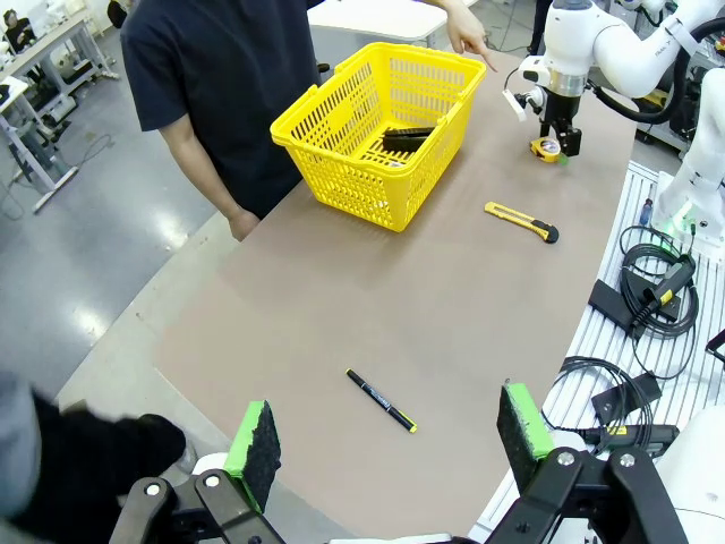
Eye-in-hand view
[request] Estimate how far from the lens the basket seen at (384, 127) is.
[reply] 34.4 in
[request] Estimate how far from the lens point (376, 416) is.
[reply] 22.0 in
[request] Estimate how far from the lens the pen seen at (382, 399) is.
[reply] 22.3 in
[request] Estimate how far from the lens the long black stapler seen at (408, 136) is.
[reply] 32.2 in
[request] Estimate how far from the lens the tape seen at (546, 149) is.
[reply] 30.3 in
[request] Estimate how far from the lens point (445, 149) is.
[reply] 27.5 in
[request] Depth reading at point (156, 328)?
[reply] 67.2 in
